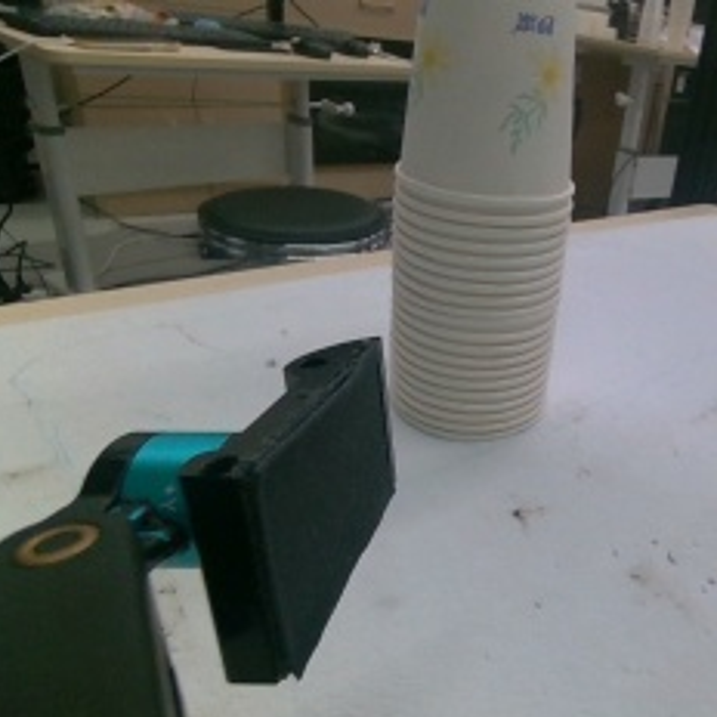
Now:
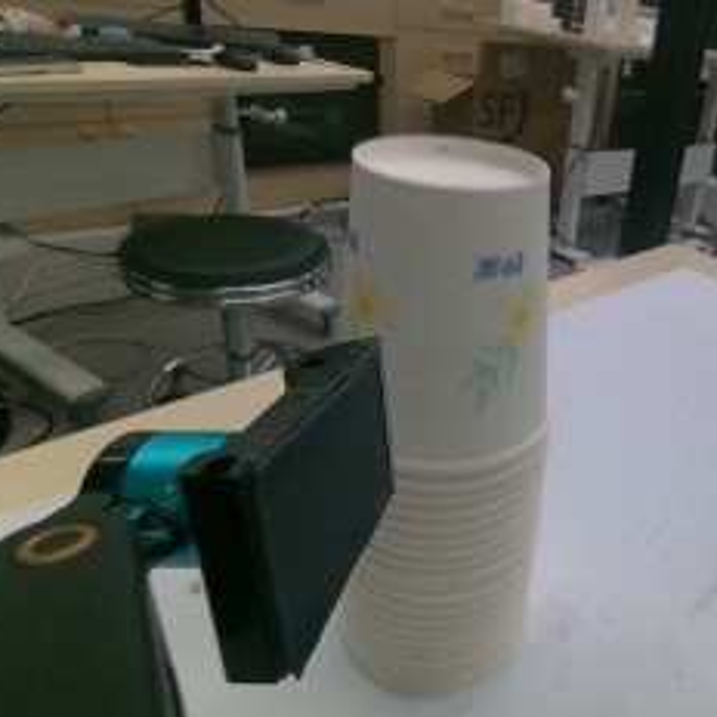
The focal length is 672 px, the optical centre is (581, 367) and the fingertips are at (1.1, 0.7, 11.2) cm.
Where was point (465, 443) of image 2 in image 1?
[502, 180]
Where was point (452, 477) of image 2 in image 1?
[487, 212]
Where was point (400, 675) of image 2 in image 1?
[428, 414]
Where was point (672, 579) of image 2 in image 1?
[678, 399]
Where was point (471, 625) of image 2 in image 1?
[498, 371]
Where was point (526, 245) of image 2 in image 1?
[556, 14]
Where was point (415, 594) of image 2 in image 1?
[452, 330]
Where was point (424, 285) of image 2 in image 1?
[476, 33]
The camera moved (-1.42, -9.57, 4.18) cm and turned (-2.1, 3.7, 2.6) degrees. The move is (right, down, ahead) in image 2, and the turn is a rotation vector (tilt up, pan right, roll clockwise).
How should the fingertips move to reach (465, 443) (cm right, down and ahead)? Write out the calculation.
Match in image 1: (502, 180)
Lens distortion: small
With the camera's turn undone = (502, 180) rotated by (2.1, -3.7, -2.6) degrees = (447, 156)
Shift in y = 156 - 443 = -287 px
Pixels from centre = 156 - 367 = -211 px
Depth = (focal length · move down - pixels from centre · move ahead) / shift = (672 · (-9.57) - (-211) · 4.18) / (-287) = (-6431.04 - (-881.98)) / (-287) = -5549.06 / (-287) = 19.3 cm
Right of the camera = (x - centre x) · depth / focal length = (465 - 581) · 19.3 / 672 = -3.3 cm
Down from the camera = (y - centre y) · depth / focal length = (443 - 367) · 19.3 / 672 = 2.2 cm
Offset = (right, down, depth) - fingertips = (-3.3, 2.2, 19.3) - (1.1, 0.7, 11.2) = (-4.4, 1.5, 8.1) cm
Between the fingers? no
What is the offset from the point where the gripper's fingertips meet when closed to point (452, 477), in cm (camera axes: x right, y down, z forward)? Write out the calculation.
Match in image 1: (487, 212)
Lens distortion: small
With the camera's turn undone = (487, 212) rotated by (2.1, -3.7, -2.6) degrees = (434, 189)
Shift in y = 189 - 477 = -288 px
Pixels from centre = 189 - 367 = -178 px
Depth = (focal length · move down - pixels from centre · move ahead) / shift = (672 · (-9.57) - (-178) · 4.18) / (-288) = (-6431.04 - (-744.04)) / (-288) = -5687 / (-288) = 19.7 cm
Right of the camera = (x - centre x) · depth / focal length = (452 - 581) · 19.7 / 672 = -3.8 cm
Down from the camera = (y - centre y) · depth / focal length = (477 - 367) · 19.7 / 672 = 3.2 cm
Offset = (right, down, depth) - fingertips = (-3.8, 3.2, 19.7) - (1.1, 0.7, 11.2) = (-4.9, 2.5, 8.5) cm
Between the fingers? no
